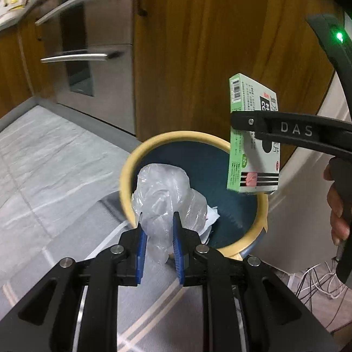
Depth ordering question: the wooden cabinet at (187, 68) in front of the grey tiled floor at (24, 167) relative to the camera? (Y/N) Y.
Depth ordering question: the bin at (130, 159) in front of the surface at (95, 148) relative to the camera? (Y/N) Y.
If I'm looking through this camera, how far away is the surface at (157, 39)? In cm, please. 28.0 cm.
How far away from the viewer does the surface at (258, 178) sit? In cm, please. 16.5 cm.
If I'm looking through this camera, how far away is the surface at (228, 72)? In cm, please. 27.1 cm.
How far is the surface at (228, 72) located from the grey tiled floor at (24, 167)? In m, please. 0.868 m.
